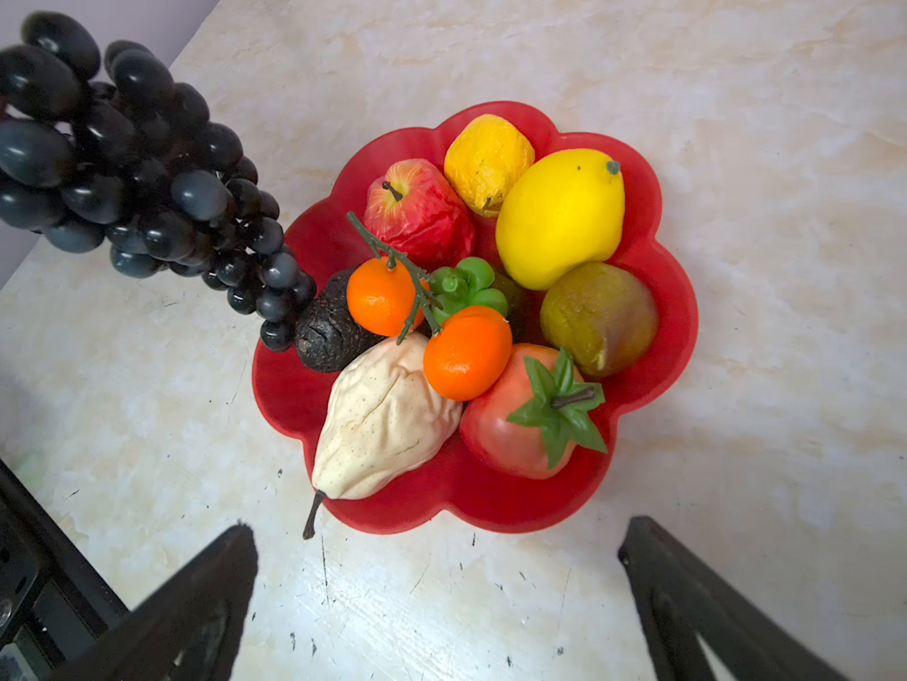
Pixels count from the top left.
The planar move that aligns the end effector with the red apple at column 414, row 216 is 1.7 centimeters left and 4.0 centimeters up.
The TCP must translate sideways to align with the dark avocado at column 331, row 337, by 6.3 centimeters left.
The camera sees the dark avocado at column 331, row 337 at a depth of 21.5 centimeters.
In the pointing direction, the distance still to close between the jaws and the red apple at column 414, row 216 is 16.8 centimeters.
